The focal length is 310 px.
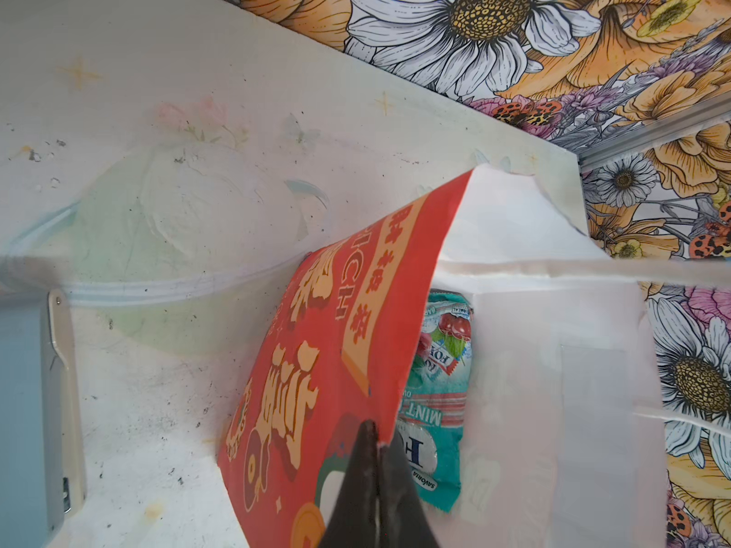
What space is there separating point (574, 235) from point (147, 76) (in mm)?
377

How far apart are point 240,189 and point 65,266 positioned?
149 mm

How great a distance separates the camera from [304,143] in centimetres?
36.9

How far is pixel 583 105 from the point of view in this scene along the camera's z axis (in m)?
0.579

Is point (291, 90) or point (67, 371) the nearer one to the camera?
point (67, 371)

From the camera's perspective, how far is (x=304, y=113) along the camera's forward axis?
374 millimetres

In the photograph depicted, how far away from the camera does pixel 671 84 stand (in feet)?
1.735

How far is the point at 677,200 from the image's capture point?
2.113 ft

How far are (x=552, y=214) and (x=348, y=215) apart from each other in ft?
0.923

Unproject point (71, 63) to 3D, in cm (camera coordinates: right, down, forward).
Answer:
(-25.1, -16.9, 27.0)

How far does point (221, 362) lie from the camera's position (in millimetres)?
300

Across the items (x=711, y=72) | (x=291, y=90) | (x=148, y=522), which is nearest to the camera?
(x=148, y=522)

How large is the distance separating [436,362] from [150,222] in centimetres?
27.4

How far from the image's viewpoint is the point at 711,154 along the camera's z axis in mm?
598

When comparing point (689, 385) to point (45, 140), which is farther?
point (689, 385)

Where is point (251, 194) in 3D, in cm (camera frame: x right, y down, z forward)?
(-12.0, -7.9, 33.2)

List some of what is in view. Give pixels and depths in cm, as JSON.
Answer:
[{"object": "teal packet", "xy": [440, 379], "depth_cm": 24.0}]

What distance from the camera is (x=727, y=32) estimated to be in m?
0.421
